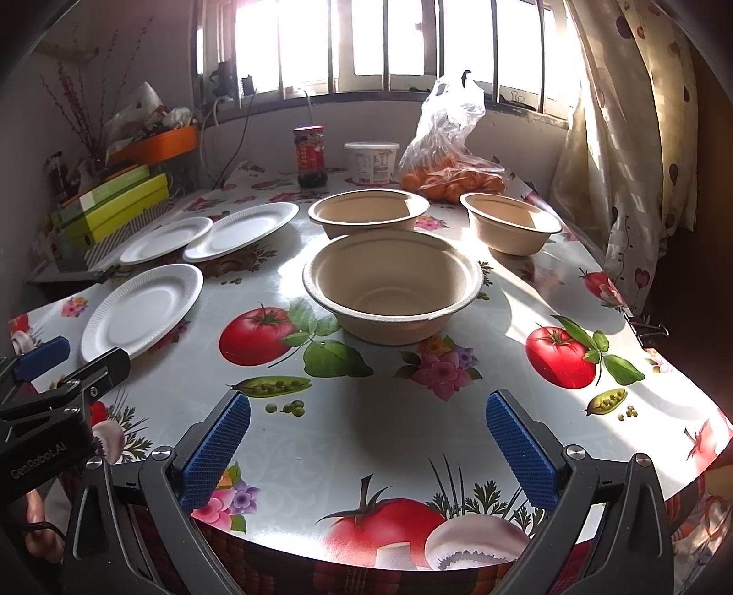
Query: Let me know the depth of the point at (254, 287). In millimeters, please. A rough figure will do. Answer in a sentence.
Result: Relative to the camera, the point at (254, 287) sits at a depth of 271 mm.
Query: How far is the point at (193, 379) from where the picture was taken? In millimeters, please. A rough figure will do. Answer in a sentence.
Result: The camera depth at the point at (193, 379) is 181 mm.
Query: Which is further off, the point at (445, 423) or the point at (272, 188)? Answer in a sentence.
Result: Ranking the point at (445, 423) and the point at (272, 188) by depth, the farther comes out as the point at (272, 188).
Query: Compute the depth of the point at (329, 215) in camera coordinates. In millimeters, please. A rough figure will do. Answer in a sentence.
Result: The distance from the camera to the point at (329, 215) is 326 mm.
